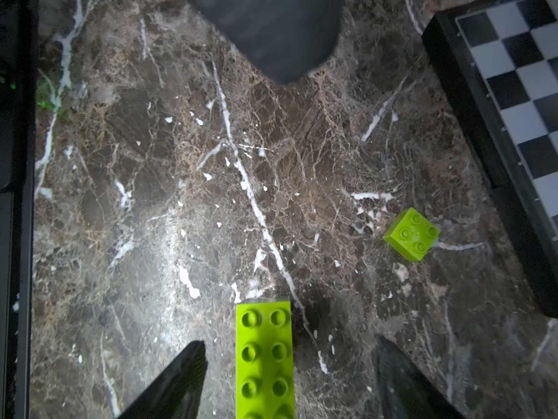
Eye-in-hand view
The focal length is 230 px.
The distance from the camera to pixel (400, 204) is 0.221 m.
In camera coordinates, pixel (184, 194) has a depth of 0.228 m.
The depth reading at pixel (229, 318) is 0.207 m.
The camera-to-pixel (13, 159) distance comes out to 0.229 m.
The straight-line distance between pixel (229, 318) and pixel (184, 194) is 0.115 m.
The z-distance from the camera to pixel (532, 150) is 0.197 m.
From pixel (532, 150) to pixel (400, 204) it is 0.115 m.
